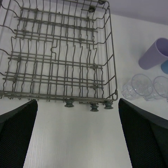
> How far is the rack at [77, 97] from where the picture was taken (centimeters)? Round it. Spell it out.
forty centimetres
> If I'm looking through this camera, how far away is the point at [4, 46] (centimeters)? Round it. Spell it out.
fifty centimetres
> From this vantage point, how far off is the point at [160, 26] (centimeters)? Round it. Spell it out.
seventy-four centimetres
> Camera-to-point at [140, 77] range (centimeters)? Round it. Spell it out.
forty-nine centimetres
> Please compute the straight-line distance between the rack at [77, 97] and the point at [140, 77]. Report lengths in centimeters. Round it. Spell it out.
twenty-five centimetres
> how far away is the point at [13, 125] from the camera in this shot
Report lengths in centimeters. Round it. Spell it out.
ten centimetres
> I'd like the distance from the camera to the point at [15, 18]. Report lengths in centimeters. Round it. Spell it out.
fifty-five centimetres
